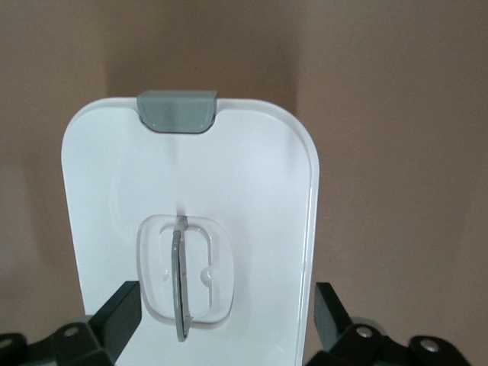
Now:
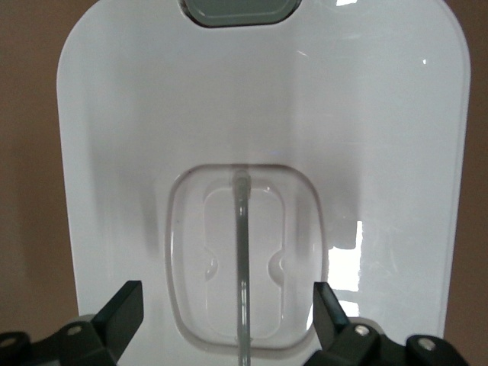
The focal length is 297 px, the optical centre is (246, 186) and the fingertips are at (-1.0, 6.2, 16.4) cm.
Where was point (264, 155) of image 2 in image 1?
[195, 212]
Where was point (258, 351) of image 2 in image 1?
[196, 324]
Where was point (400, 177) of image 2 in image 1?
[276, 229]
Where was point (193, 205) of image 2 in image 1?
[153, 236]
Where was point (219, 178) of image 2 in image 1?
[169, 221]
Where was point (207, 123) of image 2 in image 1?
[159, 190]
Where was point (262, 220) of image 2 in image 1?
[196, 248]
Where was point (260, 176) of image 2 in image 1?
[194, 222]
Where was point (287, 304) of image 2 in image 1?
[214, 298]
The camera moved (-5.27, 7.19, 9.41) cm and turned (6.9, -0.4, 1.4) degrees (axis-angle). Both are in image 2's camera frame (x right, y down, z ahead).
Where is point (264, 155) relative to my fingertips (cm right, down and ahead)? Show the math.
Same point in image 1: (195, 212)
Lens distortion: small
Without the rotation = (195, 212) rotated by (-6.9, 0.4, -1.4) degrees = (197, 250)
Parallax in y = 250 - 155 = 95 px
Pixels from centre = 250 - 186 = 64 px
Depth = (focal length * move down - pixels from centre * move ahead) / parallax = (297 * 7.19 - 64 * 9.41) / 95 = (2135.43 - 602.24) / 95 = 1533.19 / 95 = 16.1 cm
Right of the camera = (x - centre x) * depth / focal length = (264 - 246) * 16.1 / 297 = 1.0 cm
Down from the camera = (y - centre y) * depth / focal length = (155 - 186) * 16.1 / 297 = -1.7 cm
From the fingertips = (right, down, depth) - fingertips = (1.0, -1.7, 16.1) - (-1.0, 6.2, 16.4) = (2.0, -7.9, -0.3) cm
Between the fingers? no
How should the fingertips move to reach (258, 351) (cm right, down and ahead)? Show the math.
Same point in image 1: (196, 324)
Lens distortion: small
Without the rotation = (196, 324) rotated by (-6.9, 0.4, -1.4) degrees = (199, 371)
Parallax in x = 199 - 258 = -59 px
Pixels from centre = 199 - 246 = -47 px
Depth = (focal length * move right - pixels from centre * move ahead) / parallax = (297 * (-5.27) - (-47) * 9.41) / (-59) = (-1565.19 - (-442.27)) / (-59) = -1122.92 / (-59) = 19.0 cm
Right of the camera = (x - centre x) * depth / focal length = (258 - 246) * 19.0 / 297 = 0.8 cm
Down from the camera = (y - centre y) * depth / focal length = (351 - 186) * 19.0 / 297 = 10.6 cm
From the fingertips = (right, down, depth) - fingertips = (0.8, 10.6, 19.0) - (-1.0, 6.2, 16.4) = (1.8, 4.4, 2.6) cm
Between the fingers? no
